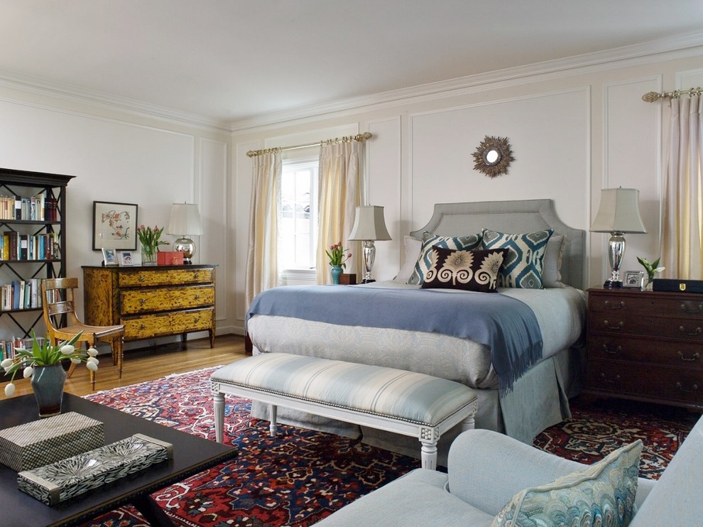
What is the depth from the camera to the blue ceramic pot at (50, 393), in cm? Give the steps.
Edge pixels: (48, 365), (48, 416)
True size parallel to the image plane ≈ 19.1 cm
Size in pixels = 416 - 365 = 51 px
Focal length ≈ 530 px
Distance = focal length · true size / size in pixels = 530 · 19.1 / 51 = 198.5 cm
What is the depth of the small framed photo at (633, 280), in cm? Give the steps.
Edge pixels: (623, 280), (644, 280)
True size parallel to the image plane ≈ 14.3 cm
Size in pixels = 644 - 623 = 21 px
Distance = focal length · true size / size in pixels = 530 · 14.3 / 21 = 360.9 cm
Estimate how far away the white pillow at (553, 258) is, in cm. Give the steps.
Edge pixels: (555, 234), (551, 287)
True size parallel to the image plane ≈ 39.5 cm
Size in pixels = √((555 - 551)² + (287 - 234)²) = 53 px
Distance = focal length · true size / size in pixels = 530 · 39.5 / 53 = 395.0 cm
